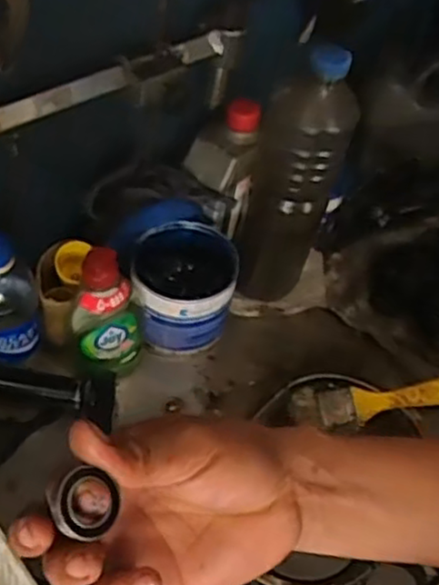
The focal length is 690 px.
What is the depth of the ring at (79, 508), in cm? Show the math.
Edges: (83, 464), (83, 543)
Actual size ~ 3.2 cm
Size in the image = 543 - 464 = 79 px
Depth = focal length * actual size / size in the image = 690 * 3.2 / 79 = 27.9 cm
